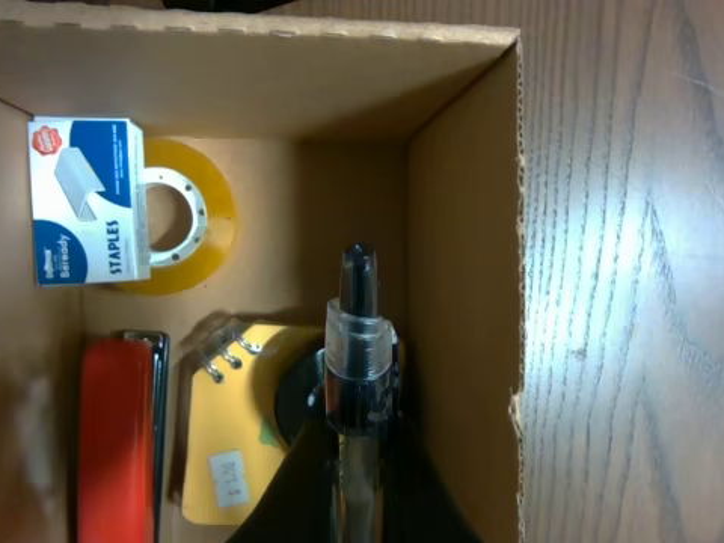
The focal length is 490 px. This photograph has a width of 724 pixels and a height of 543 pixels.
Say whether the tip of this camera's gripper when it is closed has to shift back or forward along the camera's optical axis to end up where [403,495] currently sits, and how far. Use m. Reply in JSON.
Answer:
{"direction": "back", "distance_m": 0.031}

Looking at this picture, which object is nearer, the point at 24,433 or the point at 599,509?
the point at 24,433

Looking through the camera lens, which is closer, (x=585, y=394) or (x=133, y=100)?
(x=133, y=100)

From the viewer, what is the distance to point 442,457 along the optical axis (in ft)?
0.536

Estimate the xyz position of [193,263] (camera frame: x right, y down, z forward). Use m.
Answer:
(-0.061, -0.003, 0.176)

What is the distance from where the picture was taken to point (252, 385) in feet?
0.609

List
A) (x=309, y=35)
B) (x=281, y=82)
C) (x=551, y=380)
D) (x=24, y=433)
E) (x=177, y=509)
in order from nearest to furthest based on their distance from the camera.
(x=309, y=35) → (x=281, y=82) → (x=24, y=433) → (x=177, y=509) → (x=551, y=380)

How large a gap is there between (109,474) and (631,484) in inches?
8.76

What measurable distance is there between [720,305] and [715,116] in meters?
0.087

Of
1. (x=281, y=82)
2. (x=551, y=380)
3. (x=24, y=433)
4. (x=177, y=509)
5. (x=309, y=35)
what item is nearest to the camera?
(x=309, y=35)

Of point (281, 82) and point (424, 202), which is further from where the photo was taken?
point (424, 202)

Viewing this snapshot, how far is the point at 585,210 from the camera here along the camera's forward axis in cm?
21.6

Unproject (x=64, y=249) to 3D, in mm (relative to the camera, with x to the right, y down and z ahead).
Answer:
(-94, -7, 152)

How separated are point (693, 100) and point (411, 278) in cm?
15.4

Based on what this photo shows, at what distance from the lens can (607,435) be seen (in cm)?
22.5

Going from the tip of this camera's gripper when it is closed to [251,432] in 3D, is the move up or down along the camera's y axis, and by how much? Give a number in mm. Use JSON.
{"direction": "down", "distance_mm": 28}

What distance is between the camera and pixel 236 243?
0.192m

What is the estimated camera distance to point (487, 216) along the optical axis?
124 millimetres

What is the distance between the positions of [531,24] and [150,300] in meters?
0.194

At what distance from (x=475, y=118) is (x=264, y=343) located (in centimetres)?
11.1

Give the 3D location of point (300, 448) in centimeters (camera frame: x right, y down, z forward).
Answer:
(-1.0, 2.8, 7.8)

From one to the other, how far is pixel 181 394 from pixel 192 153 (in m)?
0.092

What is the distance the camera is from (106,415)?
6.09 inches

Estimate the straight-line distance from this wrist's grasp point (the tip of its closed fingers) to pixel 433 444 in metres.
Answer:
0.089

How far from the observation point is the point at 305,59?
10.9 cm

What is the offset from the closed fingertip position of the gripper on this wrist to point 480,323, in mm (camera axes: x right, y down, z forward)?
(33, -20, 35)

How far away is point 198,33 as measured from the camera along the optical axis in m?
0.094
